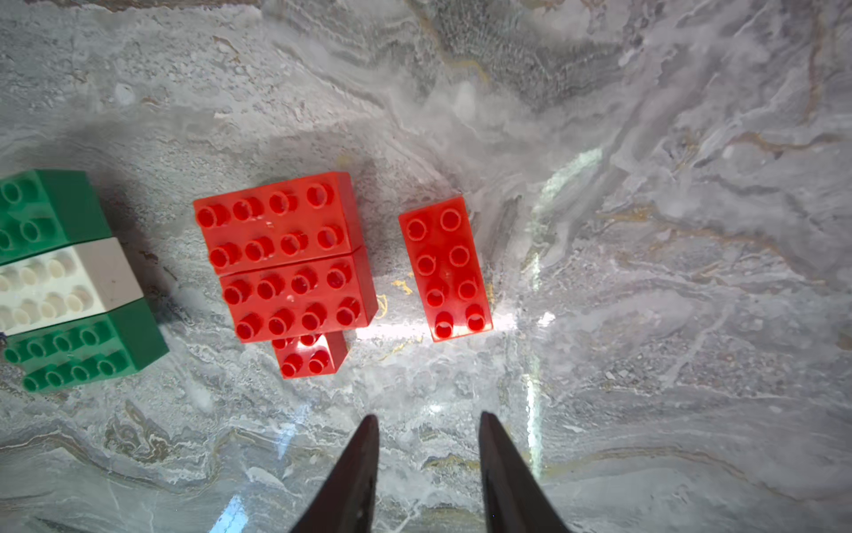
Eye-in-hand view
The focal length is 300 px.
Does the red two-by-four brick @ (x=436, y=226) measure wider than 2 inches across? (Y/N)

N.

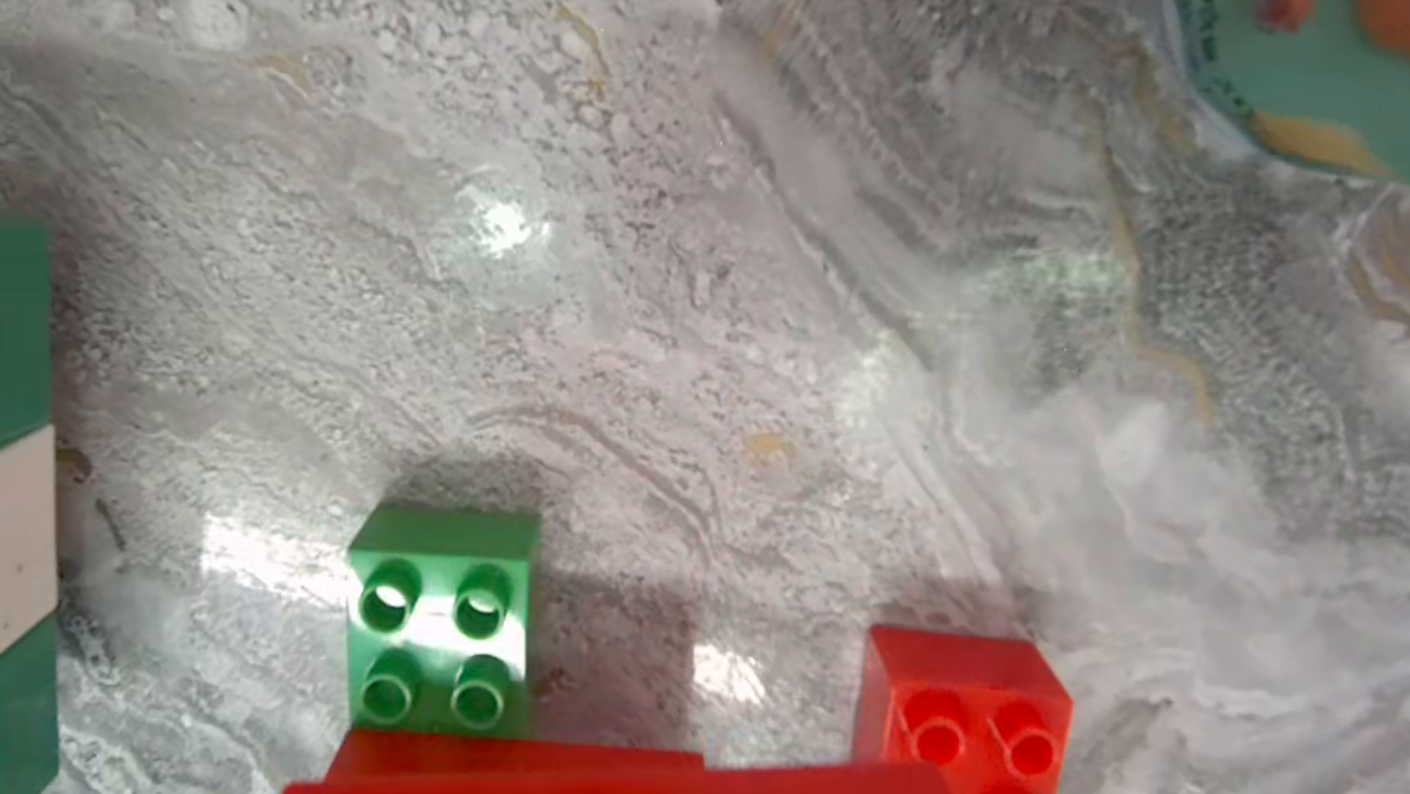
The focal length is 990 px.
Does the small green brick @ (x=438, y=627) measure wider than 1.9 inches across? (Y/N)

N.

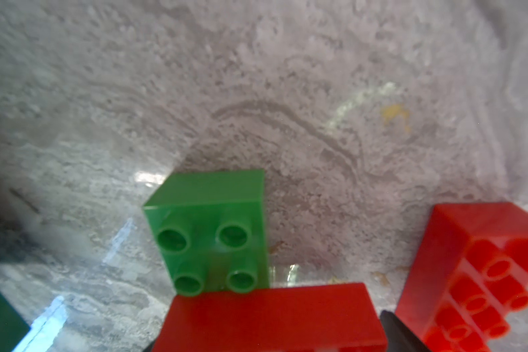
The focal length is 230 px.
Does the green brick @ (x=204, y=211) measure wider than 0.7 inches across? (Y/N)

Y.

